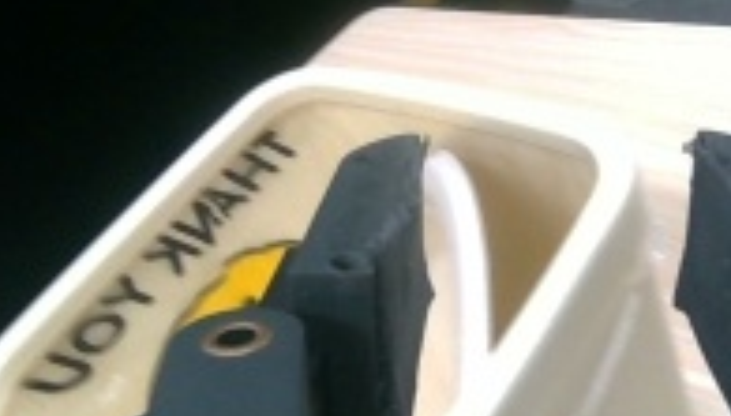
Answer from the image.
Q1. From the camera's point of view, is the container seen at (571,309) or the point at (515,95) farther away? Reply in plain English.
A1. Of the point at (515,95) and the container seen at (571,309), the camera is farther from the point at (515,95).

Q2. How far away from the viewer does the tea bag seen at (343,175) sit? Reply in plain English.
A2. I don't see the tea bag anywhere in the frame.

